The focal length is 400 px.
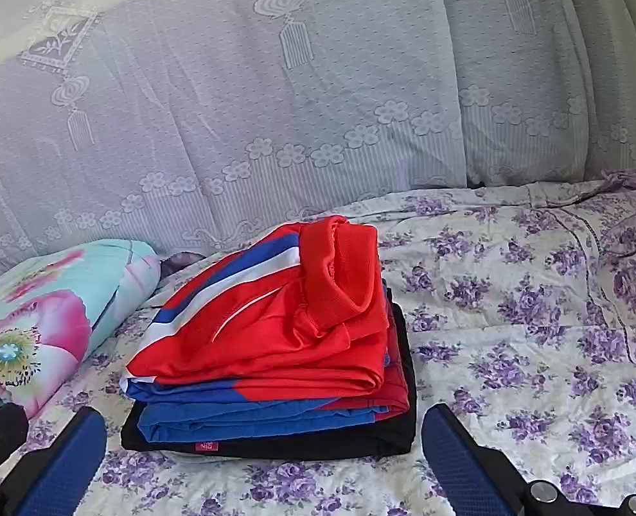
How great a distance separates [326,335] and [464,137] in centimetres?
43.4

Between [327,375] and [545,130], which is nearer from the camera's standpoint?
[327,375]

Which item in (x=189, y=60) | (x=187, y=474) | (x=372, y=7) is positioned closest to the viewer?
(x=187, y=474)

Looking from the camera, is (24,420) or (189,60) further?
(189,60)

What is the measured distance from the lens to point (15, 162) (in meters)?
0.662

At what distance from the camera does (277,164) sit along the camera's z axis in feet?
2.112

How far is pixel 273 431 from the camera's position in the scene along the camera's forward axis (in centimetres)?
30.0

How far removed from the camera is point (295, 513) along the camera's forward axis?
0.269 meters

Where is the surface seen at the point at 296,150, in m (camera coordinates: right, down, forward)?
(-0.032, -0.174, 0.627)

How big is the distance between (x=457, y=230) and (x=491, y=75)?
0.849 feet

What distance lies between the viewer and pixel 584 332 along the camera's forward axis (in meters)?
0.423

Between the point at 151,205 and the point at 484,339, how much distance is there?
0.609m

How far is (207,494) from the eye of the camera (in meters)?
0.294

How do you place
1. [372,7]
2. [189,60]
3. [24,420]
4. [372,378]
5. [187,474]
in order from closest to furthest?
[24,420] < [372,378] < [187,474] < [372,7] < [189,60]

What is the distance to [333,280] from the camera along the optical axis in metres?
0.301

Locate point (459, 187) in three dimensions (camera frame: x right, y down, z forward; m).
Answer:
(0.233, -0.118, 0.619)

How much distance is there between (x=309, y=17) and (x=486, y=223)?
1.389ft

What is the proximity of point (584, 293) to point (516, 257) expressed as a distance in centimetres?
11.7

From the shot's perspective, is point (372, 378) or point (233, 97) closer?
point (372, 378)

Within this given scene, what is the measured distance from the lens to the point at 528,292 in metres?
0.473

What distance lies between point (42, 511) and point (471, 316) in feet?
1.685

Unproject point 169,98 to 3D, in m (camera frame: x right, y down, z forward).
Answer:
(-0.255, -0.293, 0.636)

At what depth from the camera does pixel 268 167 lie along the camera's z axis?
65.1cm
